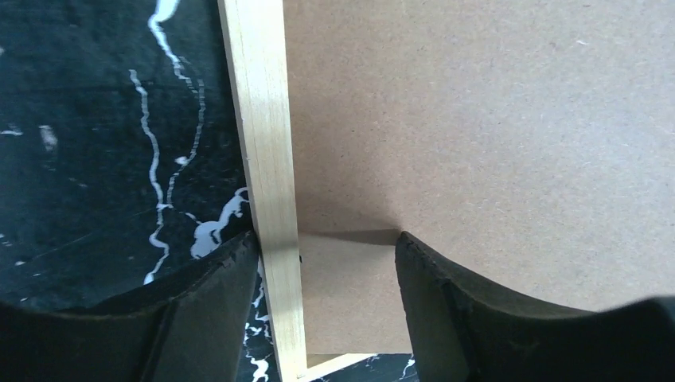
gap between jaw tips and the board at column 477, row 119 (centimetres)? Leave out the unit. 7.8
